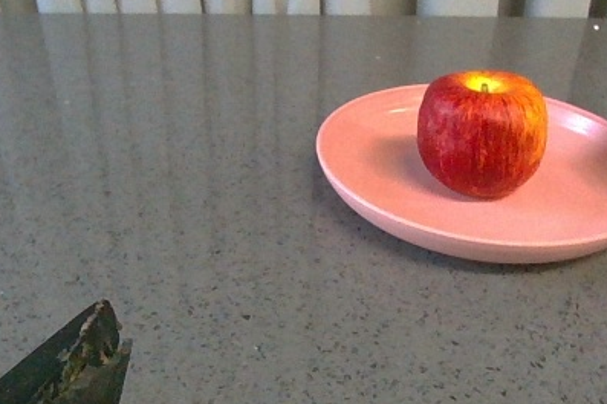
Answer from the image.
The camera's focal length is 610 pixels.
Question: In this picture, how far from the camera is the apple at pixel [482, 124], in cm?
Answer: 31.2 centimetres

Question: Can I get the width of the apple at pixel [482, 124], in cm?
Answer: 6.7 centimetres

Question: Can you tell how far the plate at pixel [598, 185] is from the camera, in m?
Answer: 0.360 metres

